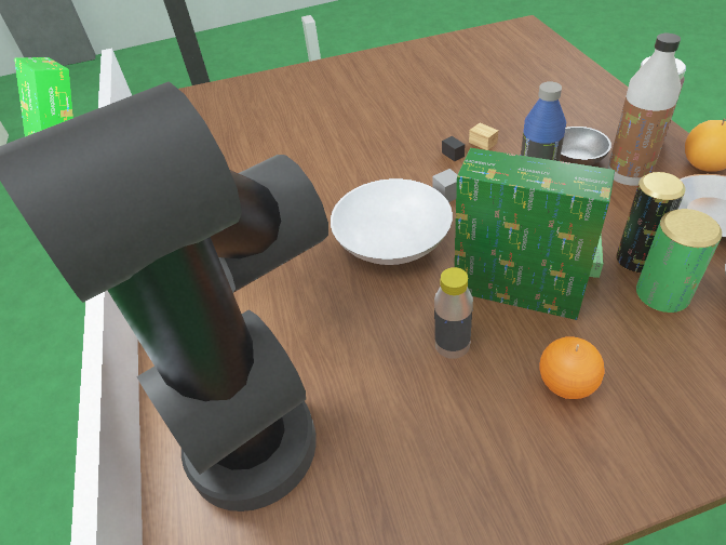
Question: Report the point-to-point distance between the can at (677, 260) and the box at (529, 228).
Answer: About 17.7 centimetres

Question: Report the point-to-point distance between the block at (445, 184) and the bottle at (453, 314).
Answer: About 30.6 centimetres

Question: Report the point-to-point distance between the spot at pixel (595, 134) and the spot at pixel (5, 355).
Answer: About 188.4 centimetres

Question: Report the point-to-point distance between the spot at pixel (561, 315) and the spot at pixel (420, 104).
Answer: About 56.8 centimetres

Question: Report the point-to-point distance between the spot at pixel (467, 447) and the spot at pixel (59, 359).
Answer: About 165.5 centimetres

